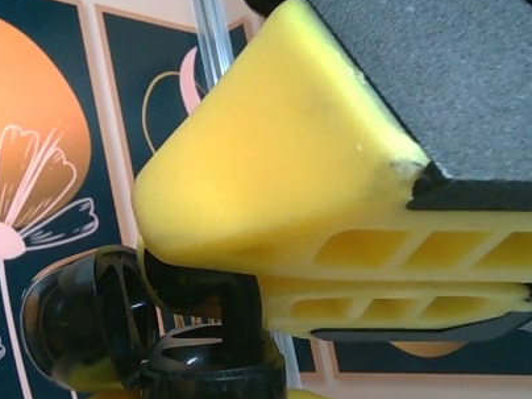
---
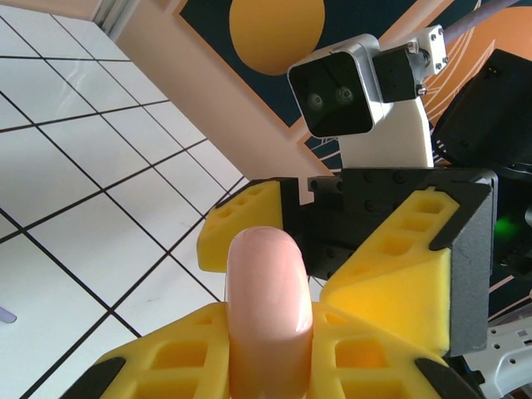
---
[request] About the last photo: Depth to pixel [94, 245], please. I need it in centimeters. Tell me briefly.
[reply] It's about 31.4 centimetres away.
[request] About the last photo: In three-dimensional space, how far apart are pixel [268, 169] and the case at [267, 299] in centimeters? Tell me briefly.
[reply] 63.3 centimetres or so.
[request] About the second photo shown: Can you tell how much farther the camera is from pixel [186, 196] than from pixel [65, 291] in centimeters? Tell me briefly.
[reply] Roughly 19.9 centimetres farther from the camera.
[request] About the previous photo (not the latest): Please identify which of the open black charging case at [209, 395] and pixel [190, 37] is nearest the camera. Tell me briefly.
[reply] Closer: the open black charging case at [209, 395]
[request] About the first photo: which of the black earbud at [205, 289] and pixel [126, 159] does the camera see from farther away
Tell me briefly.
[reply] Pixel [126, 159] is farther.
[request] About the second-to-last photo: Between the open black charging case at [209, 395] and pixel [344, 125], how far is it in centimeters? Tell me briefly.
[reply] Just about 3.6 centimetres.
